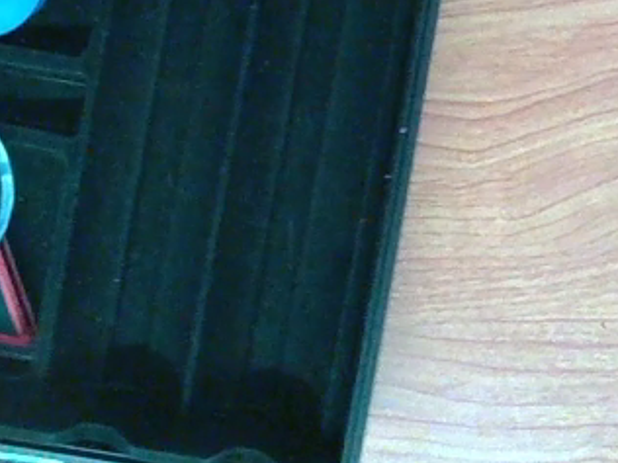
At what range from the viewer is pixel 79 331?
0.758ft

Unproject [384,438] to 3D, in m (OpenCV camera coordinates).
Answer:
(0.025, 0.069, 0.265)

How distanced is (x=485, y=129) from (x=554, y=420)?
10.1cm

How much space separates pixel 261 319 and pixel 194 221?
36 millimetres

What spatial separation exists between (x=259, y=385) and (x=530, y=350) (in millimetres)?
93

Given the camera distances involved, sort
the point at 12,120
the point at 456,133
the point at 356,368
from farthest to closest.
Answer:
1. the point at 456,133
2. the point at 12,120
3. the point at 356,368

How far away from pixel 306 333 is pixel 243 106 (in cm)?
7.1

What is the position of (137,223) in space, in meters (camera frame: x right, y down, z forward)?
(-0.051, -0.003, 0.231)

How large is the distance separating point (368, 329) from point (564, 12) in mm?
129

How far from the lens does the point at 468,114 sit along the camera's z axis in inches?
9.96

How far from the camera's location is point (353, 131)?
0.759 ft

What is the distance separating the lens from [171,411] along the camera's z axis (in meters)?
0.230

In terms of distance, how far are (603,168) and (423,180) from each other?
6.2 centimetres

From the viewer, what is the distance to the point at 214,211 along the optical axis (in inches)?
8.69

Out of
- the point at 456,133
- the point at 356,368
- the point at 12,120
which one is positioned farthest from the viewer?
the point at 456,133

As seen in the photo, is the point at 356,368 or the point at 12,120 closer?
the point at 356,368

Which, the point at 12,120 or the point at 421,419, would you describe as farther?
the point at 421,419

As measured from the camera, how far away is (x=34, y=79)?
0.744ft

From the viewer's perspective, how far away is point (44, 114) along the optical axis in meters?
0.228

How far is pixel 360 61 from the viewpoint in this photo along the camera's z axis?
22.9 centimetres

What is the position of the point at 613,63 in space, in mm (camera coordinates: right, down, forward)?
(103, -57, 252)

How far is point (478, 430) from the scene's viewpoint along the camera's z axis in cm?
26.5

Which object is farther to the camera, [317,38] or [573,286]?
[573,286]
